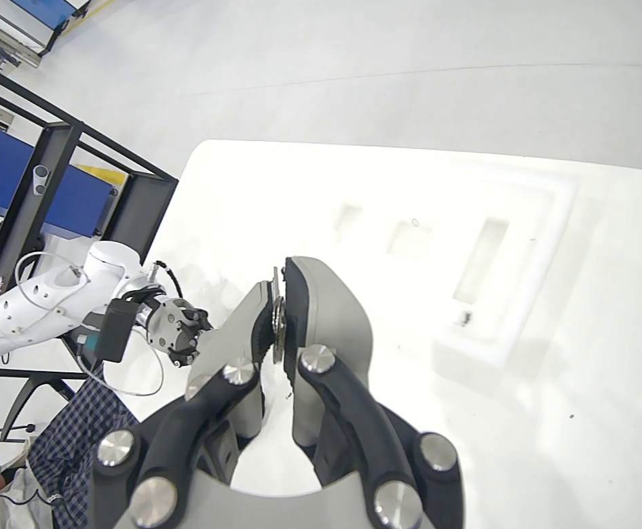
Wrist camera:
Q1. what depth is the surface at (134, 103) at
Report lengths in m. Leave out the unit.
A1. 2.391

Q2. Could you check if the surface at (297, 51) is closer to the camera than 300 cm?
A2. Yes.

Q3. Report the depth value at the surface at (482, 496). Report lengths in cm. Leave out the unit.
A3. 32.0

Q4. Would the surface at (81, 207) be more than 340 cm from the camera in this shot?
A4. No.

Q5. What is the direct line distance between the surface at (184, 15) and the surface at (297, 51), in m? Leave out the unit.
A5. 1.517

